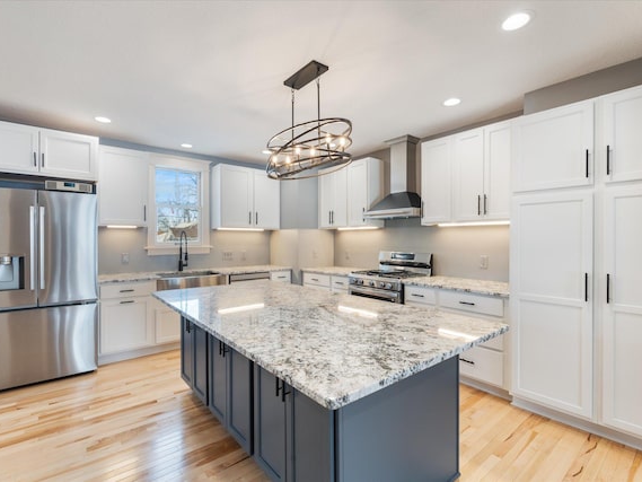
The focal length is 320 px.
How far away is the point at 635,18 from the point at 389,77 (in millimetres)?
1362

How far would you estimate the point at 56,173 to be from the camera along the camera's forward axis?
311 centimetres

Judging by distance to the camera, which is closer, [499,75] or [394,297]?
[499,75]

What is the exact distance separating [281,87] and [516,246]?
2215 mm

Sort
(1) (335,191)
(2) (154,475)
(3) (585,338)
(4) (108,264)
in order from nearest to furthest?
1. (2) (154,475)
2. (3) (585,338)
3. (4) (108,264)
4. (1) (335,191)

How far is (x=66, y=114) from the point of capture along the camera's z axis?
3018mm

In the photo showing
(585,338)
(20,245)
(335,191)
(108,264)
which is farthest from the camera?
(335,191)

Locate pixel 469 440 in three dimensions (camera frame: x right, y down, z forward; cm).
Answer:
(100, 134, 216)

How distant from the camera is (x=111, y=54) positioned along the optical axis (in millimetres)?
2058

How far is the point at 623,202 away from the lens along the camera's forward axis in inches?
80.4

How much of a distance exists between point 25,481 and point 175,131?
311cm

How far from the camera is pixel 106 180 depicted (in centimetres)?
364

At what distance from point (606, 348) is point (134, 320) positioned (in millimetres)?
4199

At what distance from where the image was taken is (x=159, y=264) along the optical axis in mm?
4204

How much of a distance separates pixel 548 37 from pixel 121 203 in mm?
4195

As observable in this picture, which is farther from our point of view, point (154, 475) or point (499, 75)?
point (499, 75)

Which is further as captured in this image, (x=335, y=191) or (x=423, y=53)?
(x=335, y=191)

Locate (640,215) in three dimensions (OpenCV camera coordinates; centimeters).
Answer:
(196, -16, 199)

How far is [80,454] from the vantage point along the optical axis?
6.56 feet

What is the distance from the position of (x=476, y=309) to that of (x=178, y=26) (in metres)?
2.99

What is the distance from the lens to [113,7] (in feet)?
5.39

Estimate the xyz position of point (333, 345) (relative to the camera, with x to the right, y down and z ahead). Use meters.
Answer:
(0.05, 0.44, 1.36)

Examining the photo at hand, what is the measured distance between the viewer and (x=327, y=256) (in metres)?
5.03
